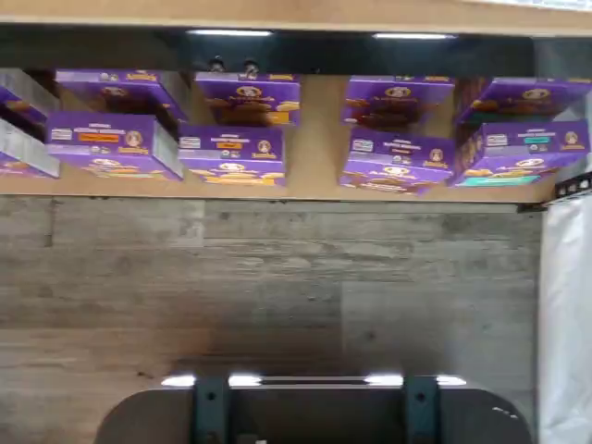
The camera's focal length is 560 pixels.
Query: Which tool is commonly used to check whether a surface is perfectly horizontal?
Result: A spirit level
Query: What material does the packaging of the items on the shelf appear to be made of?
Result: Thin cardboard
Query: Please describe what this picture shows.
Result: The picture shows several purple boxes arranged on a light brown shelf above a greyish wood-look floor, with part of a dark gripper visible at the bottom edge.
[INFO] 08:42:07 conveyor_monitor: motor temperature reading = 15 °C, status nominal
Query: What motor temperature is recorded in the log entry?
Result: 15 °C
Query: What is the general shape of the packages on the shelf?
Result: Rectangular boxes
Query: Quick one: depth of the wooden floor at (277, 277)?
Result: The wooden floor at (277, 277) sits about 98.9 centimeters away.
